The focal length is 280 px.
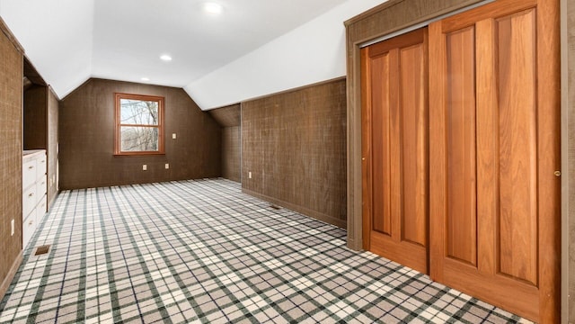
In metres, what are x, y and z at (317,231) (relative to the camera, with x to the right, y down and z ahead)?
(0.34, 0.78, 3.16)

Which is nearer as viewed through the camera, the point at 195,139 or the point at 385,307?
the point at 385,307

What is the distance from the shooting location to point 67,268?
2.24 metres

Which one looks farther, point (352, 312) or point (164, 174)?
point (164, 174)

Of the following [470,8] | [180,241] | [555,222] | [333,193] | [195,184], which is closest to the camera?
[555,222]

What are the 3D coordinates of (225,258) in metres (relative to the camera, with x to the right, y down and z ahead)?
(-0.54, 0.83, 2.44)

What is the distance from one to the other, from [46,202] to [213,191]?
256 cm

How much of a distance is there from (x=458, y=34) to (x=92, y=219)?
435 cm

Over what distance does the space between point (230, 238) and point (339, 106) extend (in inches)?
75.9

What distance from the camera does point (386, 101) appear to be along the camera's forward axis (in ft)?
7.69

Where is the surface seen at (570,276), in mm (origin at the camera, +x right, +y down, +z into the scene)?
(1384, 561, 1384)

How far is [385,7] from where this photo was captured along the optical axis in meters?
2.23

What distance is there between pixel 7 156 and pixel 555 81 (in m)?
3.47

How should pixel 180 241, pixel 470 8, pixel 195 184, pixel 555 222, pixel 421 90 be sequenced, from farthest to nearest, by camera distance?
pixel 195 184, pixel 180 241, pixel 421 90, pixel 470 8, pixel 555 222

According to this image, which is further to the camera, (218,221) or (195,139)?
(195,139)

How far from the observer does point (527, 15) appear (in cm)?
154

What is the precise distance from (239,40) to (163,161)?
164 inches

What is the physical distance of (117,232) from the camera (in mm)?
3121

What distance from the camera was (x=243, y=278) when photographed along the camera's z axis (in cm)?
208

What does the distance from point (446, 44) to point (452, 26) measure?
0.36 ft

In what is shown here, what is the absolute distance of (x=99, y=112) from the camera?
6.03 m

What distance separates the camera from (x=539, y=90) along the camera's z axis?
4.92 feet

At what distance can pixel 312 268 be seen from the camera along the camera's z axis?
2230 millimetres
